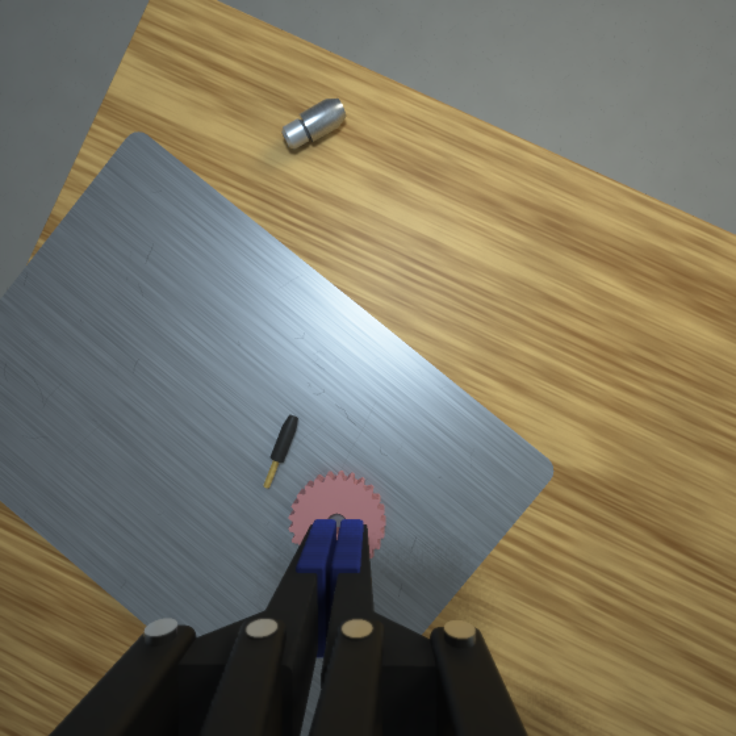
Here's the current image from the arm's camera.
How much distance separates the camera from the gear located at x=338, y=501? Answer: 26.3 centimetres
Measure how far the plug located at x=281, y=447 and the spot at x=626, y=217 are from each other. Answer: 24.7 centimetres
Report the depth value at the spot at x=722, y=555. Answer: 26.8 centimetres
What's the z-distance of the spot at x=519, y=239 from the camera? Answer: 27.3 centimetres
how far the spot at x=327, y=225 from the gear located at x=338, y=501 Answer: 16.6 centimetres
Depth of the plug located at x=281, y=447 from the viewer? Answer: 26.8 centimetres
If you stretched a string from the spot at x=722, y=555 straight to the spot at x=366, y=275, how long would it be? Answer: 27.0 centimetres
